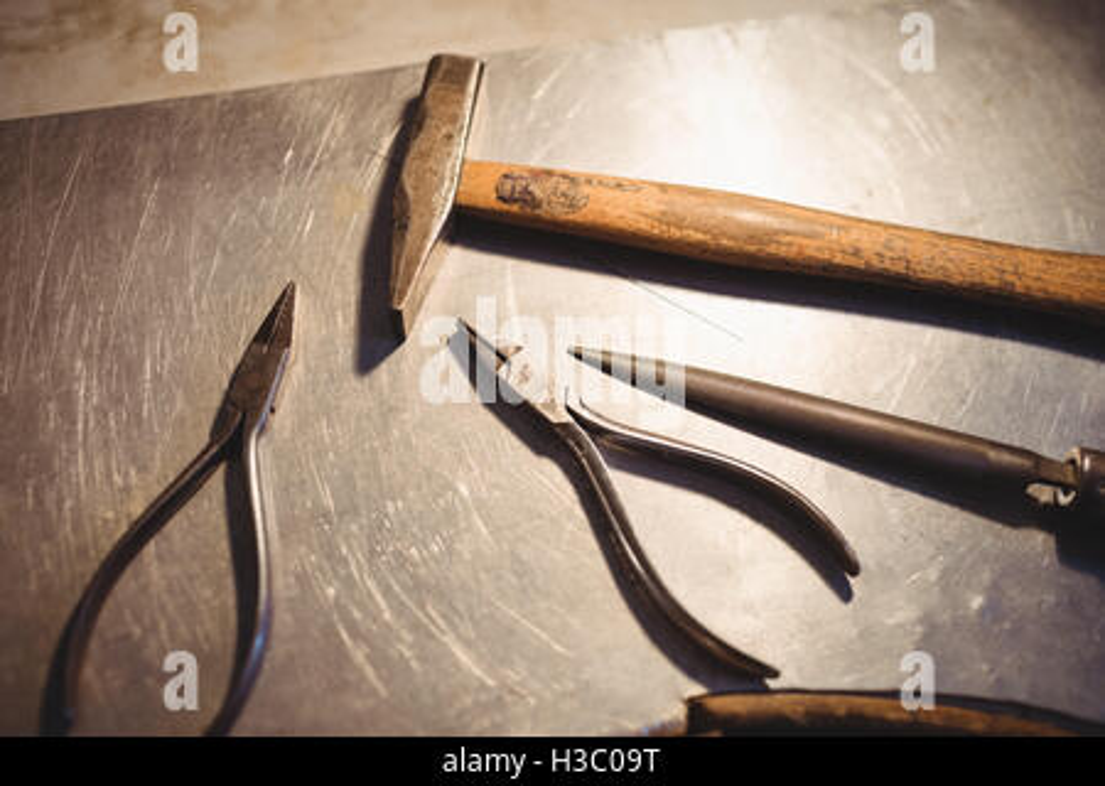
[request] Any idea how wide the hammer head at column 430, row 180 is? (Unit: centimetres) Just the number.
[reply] 1.7
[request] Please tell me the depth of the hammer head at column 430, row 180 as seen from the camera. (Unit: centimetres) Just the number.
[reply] 24.6
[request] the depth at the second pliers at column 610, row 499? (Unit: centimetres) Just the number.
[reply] 22.5
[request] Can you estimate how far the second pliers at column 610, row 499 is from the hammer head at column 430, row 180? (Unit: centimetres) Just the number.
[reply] 10.4
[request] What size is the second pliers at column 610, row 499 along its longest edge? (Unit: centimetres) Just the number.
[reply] 12.5
